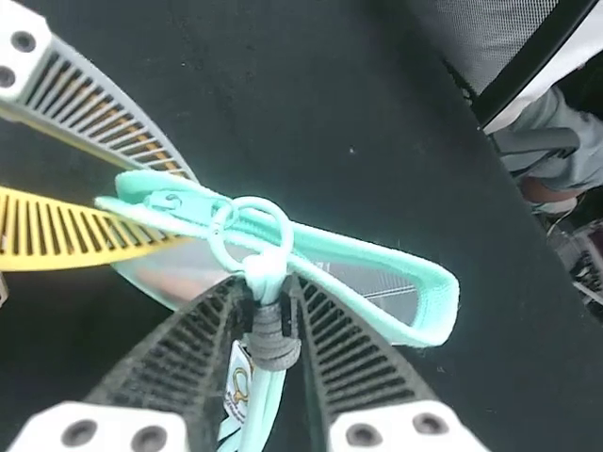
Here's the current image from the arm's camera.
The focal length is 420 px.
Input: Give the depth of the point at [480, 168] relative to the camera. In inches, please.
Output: 17.9 in
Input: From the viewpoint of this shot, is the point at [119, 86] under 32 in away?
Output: yes
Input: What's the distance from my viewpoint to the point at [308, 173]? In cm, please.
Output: 38.1 cm
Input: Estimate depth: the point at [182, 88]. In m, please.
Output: 0.364 m
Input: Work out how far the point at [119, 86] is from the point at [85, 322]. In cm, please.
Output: 18.7 cm
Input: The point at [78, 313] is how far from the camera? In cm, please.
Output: 28.8 cm
